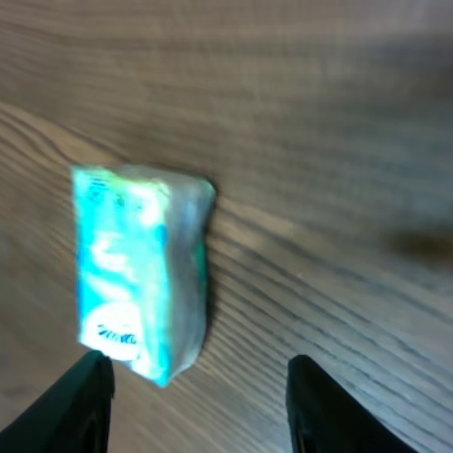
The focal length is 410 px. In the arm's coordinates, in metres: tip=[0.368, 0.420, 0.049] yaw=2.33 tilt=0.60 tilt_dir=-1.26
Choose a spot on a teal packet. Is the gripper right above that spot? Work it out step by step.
Teal packet: pixel (144, 205)
Spot straight below the gripper: (294, 300)
Gap right in the picture ≈ -0.043 m
Gap up in the picture ≈ 0.032 m
Picture right, in the arm's axes = (cos(yaw), sin(yaw)) = (cos(2.33), sin(2.33)) = (-0.688, 0.725)
Picture up, in the arm's axes = (-sin(yaw), cos(yaw)) = (-0.725, -0.688)
Move = gap right · picture right + gap up · picture up = -0.043 · (-0.688, 0.725) + 0.032 · (-0.725, -0.688) = (0.006, -0.053) m
Target = tip + move = (0.368, 0.420) + (0.006, -0.053) = (0.374, 0.367) m
Distance to move = √(0.006² + (-0.053)²) = 0.053 m
Lined up (within 0.02 m)? 0.053 ≥ 0.02, so no
